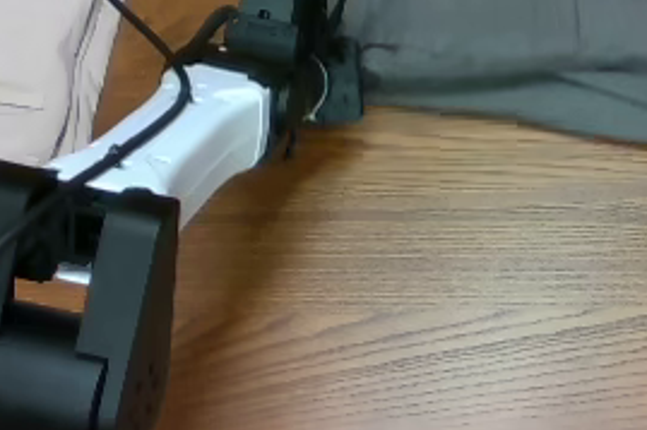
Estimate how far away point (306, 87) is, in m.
0.729
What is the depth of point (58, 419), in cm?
48.3
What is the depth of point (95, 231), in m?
0.516
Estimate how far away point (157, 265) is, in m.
0.488
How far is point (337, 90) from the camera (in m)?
0.864
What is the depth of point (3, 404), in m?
0.485
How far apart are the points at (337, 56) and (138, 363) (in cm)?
41.3
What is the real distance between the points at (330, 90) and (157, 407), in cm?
37.8
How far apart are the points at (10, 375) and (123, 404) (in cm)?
5.2
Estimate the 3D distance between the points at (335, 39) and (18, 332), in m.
0.419
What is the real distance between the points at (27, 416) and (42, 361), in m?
0.025
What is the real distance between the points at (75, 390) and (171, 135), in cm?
14.7
